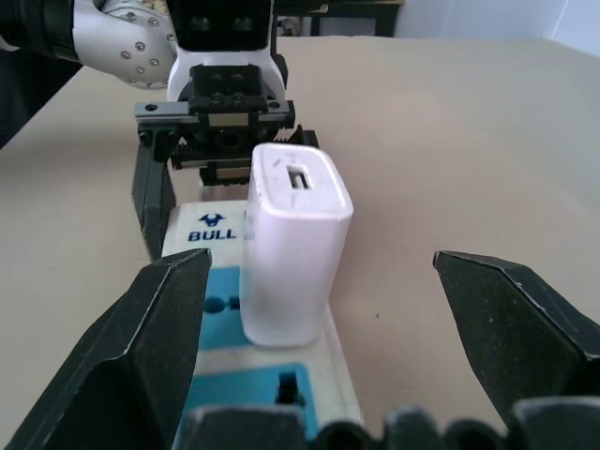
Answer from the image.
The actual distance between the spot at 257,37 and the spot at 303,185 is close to 9.6 centimetres.
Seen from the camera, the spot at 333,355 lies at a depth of 12.8 centimetres.
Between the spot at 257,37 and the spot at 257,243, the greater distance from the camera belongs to the spot at 257,37.
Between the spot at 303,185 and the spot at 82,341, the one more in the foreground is the spot at 82,341.
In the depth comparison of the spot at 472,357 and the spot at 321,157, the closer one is the spot at 472,357.
